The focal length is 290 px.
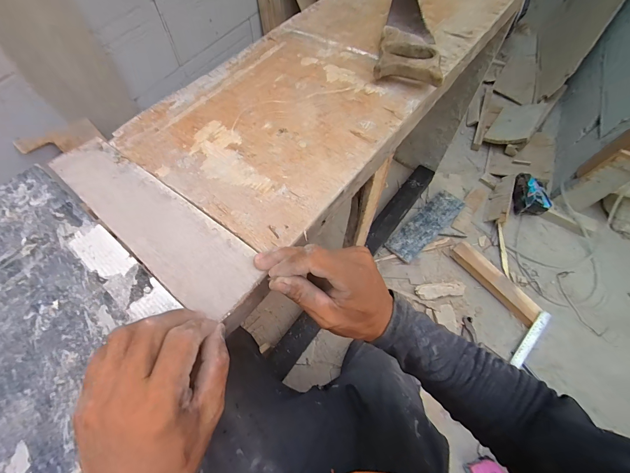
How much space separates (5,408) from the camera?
9.25 inches

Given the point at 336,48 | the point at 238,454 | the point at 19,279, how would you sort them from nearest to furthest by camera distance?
the point at 19,279 → the point at 238,454 → the point at 336,48

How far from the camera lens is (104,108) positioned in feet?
2.739

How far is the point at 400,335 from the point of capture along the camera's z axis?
11.54 inches

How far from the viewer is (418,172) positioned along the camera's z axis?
1.071 meters

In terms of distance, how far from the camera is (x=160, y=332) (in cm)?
20.8

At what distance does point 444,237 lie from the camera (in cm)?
99.5

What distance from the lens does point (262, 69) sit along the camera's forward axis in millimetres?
469

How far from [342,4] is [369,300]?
0.596 m

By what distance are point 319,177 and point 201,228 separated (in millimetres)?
145

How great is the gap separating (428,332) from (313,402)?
32.7cm

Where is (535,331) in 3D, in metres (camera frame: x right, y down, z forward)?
(0.627, 0.269, 0.828)

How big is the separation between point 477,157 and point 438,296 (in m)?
0.678

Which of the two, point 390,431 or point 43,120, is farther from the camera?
point 43,120

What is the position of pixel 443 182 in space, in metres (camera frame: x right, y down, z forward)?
(0.491, -0.207, 1.113)

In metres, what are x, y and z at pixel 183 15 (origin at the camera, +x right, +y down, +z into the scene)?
(-0.416, -0.695, 0.919)

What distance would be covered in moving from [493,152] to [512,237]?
40.2cm

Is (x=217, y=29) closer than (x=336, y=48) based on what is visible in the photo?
No

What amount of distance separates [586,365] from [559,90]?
3.830 feet

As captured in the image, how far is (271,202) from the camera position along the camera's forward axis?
329 millimetres

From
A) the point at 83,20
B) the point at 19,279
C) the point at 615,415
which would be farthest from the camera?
the point at 615,415

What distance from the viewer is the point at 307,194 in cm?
33.3

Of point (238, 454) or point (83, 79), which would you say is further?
point (83, 79)
